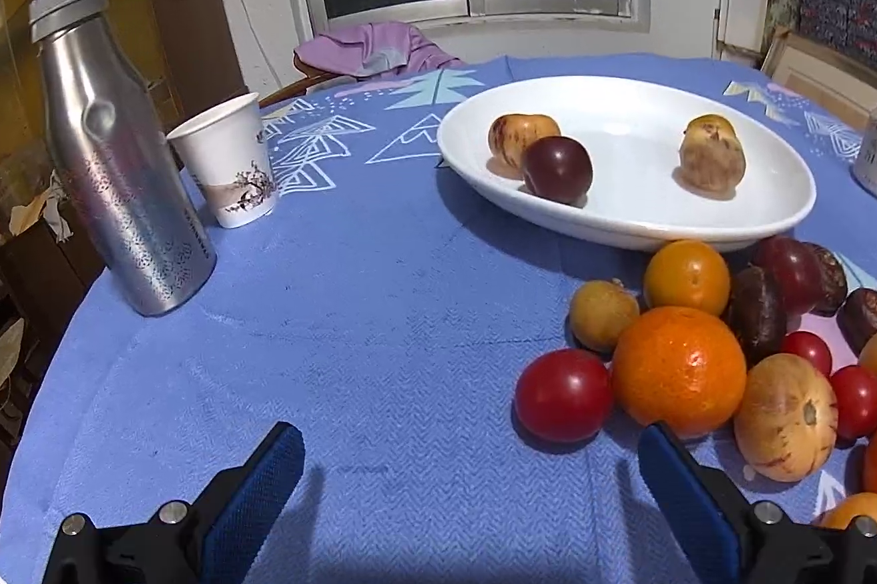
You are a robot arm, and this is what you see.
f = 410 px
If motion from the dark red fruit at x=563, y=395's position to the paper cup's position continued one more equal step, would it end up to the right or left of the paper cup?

Left

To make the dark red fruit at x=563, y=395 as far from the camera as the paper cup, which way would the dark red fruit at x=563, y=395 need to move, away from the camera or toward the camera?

Away from the camera

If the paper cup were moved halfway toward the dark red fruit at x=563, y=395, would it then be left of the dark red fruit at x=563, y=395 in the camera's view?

Yes

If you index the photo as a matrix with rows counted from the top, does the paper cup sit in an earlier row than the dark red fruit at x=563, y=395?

Yes

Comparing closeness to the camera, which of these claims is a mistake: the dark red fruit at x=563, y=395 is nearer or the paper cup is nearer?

The paper cup is nearer

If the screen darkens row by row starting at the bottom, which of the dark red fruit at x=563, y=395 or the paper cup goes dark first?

The dark red fruit

